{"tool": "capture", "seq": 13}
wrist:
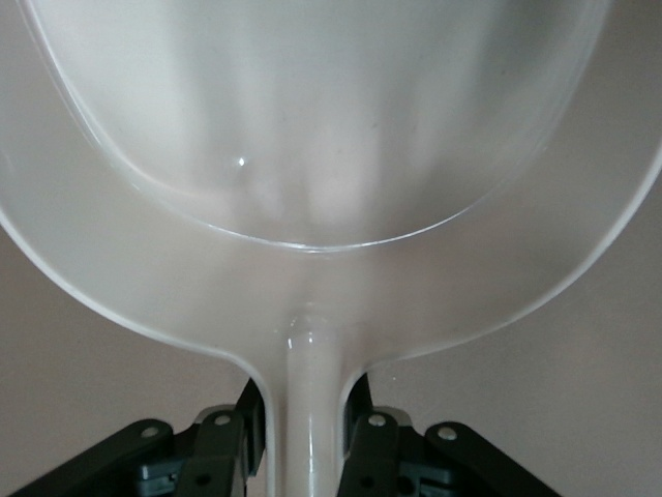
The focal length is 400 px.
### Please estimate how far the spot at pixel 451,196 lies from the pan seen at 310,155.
6.2 centimetres

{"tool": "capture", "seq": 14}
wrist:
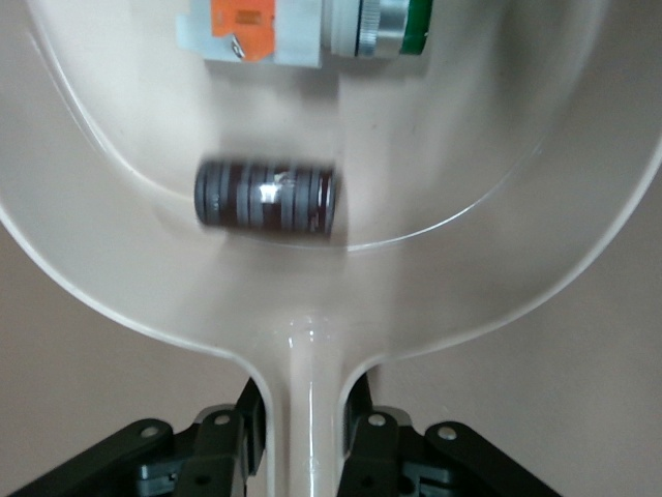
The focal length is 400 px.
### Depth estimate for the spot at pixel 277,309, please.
15.5 centimetres

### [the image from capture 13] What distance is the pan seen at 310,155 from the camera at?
16.7 centimetres

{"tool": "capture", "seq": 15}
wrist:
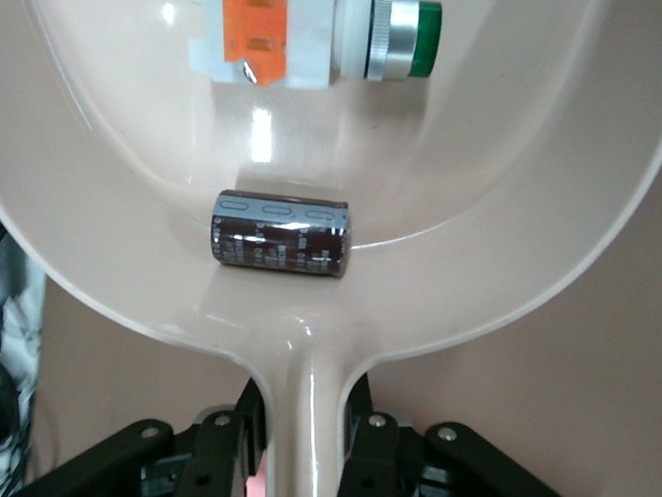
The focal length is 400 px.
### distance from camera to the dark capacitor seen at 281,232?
16.0 centimetres

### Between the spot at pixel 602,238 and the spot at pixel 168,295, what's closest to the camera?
The spot at pixel 602,238

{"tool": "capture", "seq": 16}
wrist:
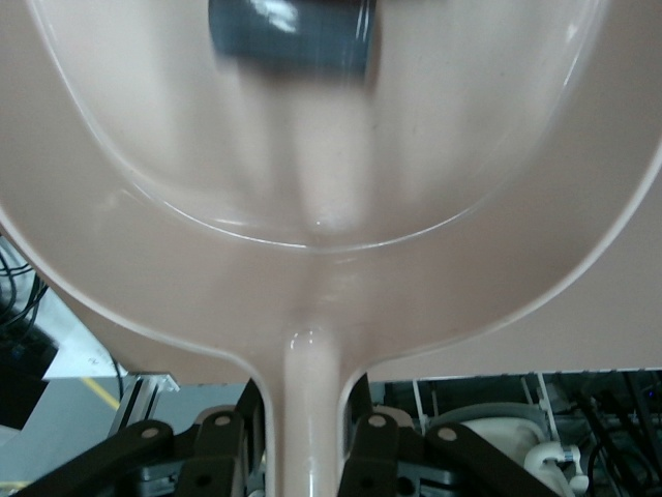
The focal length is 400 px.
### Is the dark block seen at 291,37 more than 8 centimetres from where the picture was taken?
Yes

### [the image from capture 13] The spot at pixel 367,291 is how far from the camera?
16.5 centimetres

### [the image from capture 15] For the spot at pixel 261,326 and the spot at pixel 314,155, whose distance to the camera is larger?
The spot at pixel 314,155

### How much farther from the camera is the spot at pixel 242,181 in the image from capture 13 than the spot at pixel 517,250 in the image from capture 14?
2.7 centimetres

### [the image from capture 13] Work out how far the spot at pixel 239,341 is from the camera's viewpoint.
14.8 centimetres

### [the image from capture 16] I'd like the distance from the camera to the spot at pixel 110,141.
16.8 centimetres

